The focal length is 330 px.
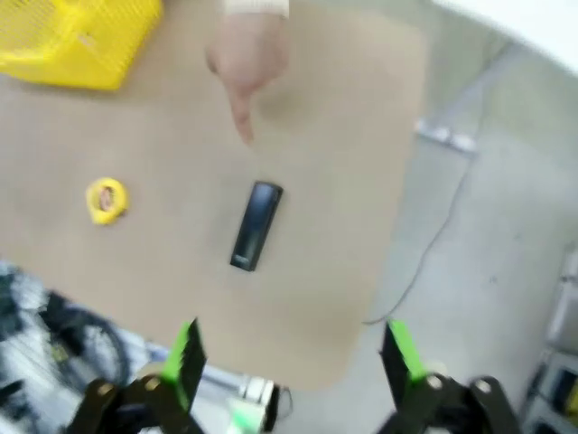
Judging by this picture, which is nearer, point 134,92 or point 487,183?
point 134,92

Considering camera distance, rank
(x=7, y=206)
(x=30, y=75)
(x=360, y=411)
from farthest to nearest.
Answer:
(x=360, y=411) → (x=7, y=206) → (x=30, y=75)

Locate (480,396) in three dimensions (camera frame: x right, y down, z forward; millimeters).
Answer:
(60, 54, 81)

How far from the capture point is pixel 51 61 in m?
0.29

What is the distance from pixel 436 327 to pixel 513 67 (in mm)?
1442

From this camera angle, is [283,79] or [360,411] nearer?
[283,79]

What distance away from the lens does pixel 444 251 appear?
132.2 centimetres

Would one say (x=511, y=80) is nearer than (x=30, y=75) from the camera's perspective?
No

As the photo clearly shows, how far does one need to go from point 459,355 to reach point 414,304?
36.0 centimetres

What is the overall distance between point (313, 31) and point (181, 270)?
1.350 ft

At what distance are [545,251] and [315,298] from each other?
4.993ft

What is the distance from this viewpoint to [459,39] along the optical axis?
1368 millimetres

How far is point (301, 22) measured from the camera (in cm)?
45.3

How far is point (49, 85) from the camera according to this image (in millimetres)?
478

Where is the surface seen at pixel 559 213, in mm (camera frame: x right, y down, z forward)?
(1405, -59, 1290)

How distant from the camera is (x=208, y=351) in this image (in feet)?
1.40

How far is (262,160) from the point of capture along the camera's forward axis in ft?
1.45

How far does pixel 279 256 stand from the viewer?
43.1cm

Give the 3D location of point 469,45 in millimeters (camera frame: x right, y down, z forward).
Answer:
(950, -946, 1363)

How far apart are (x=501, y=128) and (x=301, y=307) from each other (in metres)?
1.50

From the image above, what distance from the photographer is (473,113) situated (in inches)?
53.02

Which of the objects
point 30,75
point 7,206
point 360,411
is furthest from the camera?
point 360,411

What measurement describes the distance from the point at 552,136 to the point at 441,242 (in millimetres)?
942
